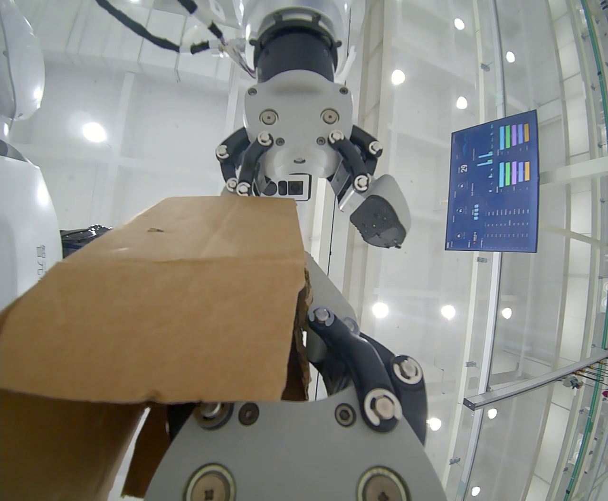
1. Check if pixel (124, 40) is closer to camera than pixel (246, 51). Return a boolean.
false
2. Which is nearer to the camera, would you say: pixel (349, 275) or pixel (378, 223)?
pixel (378, 223)
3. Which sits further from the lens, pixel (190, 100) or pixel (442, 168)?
pixel (190, 100)
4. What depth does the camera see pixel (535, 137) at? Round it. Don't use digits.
two hundred ten centimetres
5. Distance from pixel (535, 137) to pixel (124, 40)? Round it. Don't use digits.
seven hundred thirty-two centimetres
